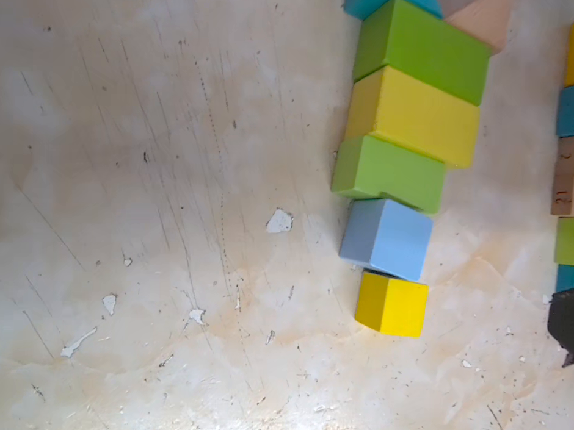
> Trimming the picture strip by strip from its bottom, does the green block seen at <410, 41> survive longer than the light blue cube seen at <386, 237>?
yes
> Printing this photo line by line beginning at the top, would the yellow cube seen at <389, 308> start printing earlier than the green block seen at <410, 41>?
no
